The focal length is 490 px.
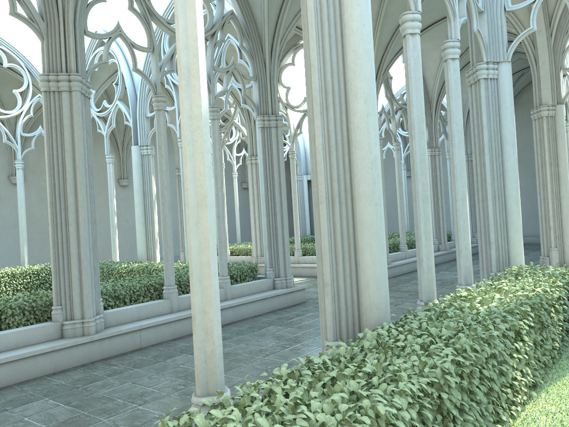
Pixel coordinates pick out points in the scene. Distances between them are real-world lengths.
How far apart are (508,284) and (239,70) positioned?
22.4ft

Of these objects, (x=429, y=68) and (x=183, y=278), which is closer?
(x=183, y=278)

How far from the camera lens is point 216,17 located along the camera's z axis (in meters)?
9.81

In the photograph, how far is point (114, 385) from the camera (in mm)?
5785

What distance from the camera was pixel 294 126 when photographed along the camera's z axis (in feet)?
83.2

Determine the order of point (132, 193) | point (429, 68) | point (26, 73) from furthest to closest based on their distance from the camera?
point (132, 193) → point (429, 68) → point (26, 73)

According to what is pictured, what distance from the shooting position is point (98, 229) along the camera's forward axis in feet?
69.5

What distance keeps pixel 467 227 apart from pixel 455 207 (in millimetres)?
310

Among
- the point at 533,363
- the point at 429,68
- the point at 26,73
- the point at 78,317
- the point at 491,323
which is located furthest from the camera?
the point at 429,68

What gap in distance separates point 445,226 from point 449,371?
15.5 meters

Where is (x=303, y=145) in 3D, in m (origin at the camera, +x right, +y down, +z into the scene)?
(1.04, -3.65, 26.62)

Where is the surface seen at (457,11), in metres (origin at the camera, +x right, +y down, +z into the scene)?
(2.30, -2.68, 6.56)

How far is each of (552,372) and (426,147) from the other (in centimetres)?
269

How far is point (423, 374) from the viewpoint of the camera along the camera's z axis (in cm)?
282

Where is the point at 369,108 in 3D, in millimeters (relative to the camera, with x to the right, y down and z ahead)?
(697, -866, 4053)

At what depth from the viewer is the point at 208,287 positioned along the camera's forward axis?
2.92 metres

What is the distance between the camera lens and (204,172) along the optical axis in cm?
293

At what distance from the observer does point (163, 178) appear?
8.43m

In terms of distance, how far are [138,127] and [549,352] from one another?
11.3 metres

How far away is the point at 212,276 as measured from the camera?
293cm

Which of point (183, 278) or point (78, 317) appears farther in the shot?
point (183, 278)

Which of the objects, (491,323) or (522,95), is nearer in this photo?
(491,323)

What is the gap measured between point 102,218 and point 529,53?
56.6 ft
